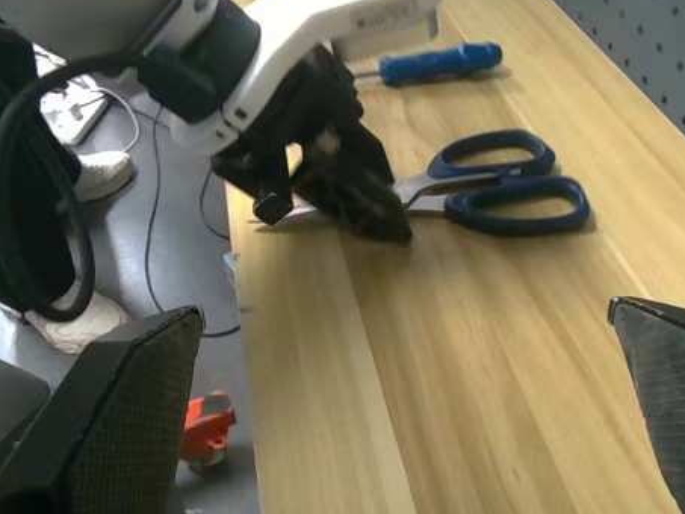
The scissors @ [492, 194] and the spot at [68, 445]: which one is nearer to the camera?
The spot at [68, 445] is nearer.

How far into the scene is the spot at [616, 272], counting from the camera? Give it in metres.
About 0.290 meters from the camera.

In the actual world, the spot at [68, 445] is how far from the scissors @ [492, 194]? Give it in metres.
It's about 0.286 meters.

